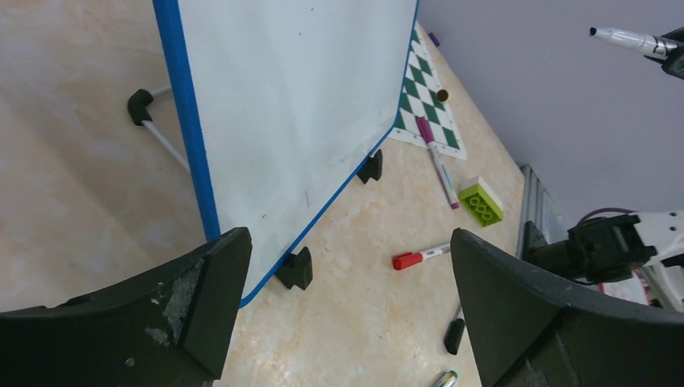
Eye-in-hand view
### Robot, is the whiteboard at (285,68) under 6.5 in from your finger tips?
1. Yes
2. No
1

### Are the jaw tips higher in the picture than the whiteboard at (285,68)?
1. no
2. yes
1

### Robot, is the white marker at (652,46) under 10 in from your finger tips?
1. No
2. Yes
2

